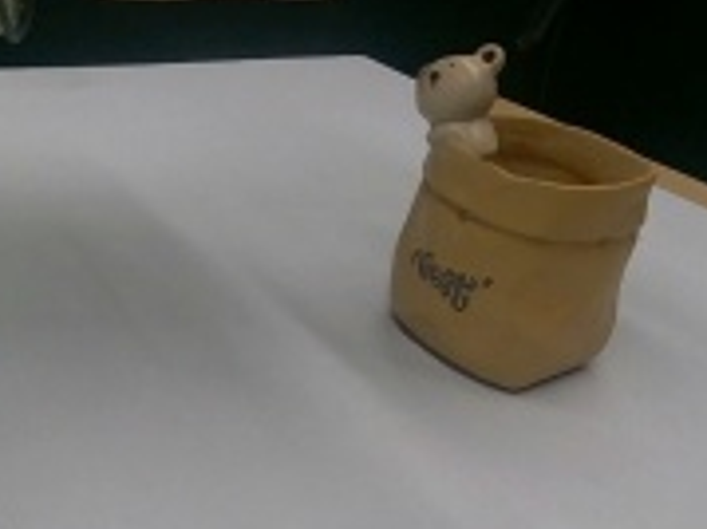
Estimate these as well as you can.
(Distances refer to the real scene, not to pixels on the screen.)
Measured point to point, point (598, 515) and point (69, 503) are 5.9 in apart.
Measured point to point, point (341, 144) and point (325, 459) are 12.4 in apart.
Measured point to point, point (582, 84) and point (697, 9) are 8.1 in apart.
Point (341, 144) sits 21.3 in from the camera.
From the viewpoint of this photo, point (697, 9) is 53.6 in away.
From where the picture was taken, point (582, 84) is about 58.3 in away.
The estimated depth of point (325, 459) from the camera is 10.1 in.
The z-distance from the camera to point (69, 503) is 8.9 in.
